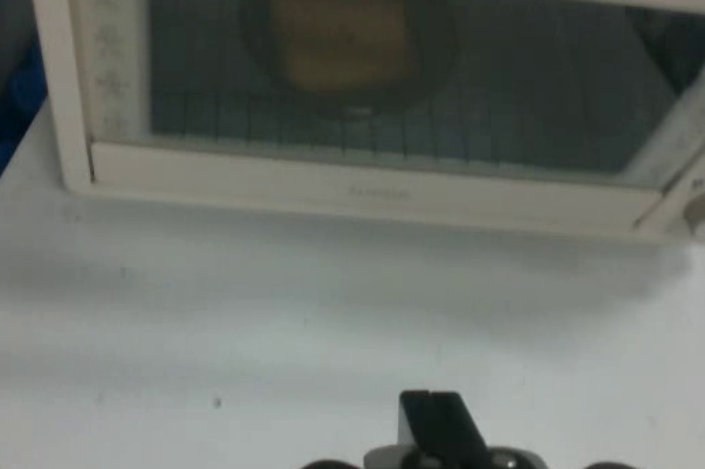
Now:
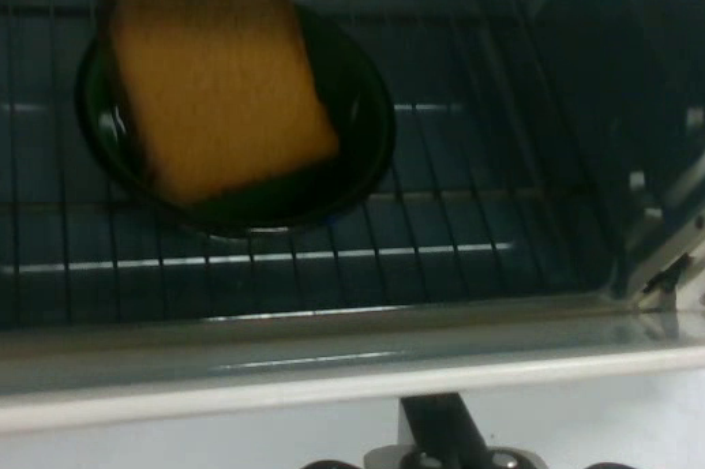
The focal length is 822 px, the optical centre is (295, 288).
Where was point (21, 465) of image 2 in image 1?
[168, 259]
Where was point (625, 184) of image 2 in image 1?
[633, 118]
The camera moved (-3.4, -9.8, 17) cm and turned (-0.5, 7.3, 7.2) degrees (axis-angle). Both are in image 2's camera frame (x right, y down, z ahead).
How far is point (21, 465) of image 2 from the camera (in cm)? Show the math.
Same point in image 1: (168, 259)
Lens distortion: small
With the camera's turn undone = (168, 259) rotated by (0.5, -7.3, -7.2) degrees = (55, 274)
Disparity in y = 274 − 465 = -191 px
Pixels from centre = 274 − 288 = -14 px
Depth = (focal length × move down − pixels from centre × move ahead) ÷ disparity = (822 × (-9.8) − (-14) × 17) ÷ (-191) = (-8055.6 − (-238)) ÷ (-191) = -7817.6 ÷ (-191) = 40.9 cm
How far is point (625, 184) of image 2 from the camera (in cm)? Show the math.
Same point in image 1: (633, 118)
Lens distortion: small
With the camera's turn undone = (633, 118) rotated by (0.5, -7.3, -7.2) degrees = (494, 85)
Disparity in x = 494 − 625 = -131 px
Pixels from centre = 494 − 295 = 199 px
Depth = (focal length × move right − pixels from centre × move ahead) ÷ disparity = (822 × (-3.4) − 199 × 17) ÷ (-131) = (-2794.8 − 3383) ÷ (-131) = -6177.8 ÷ (-131) = 47.2 cm
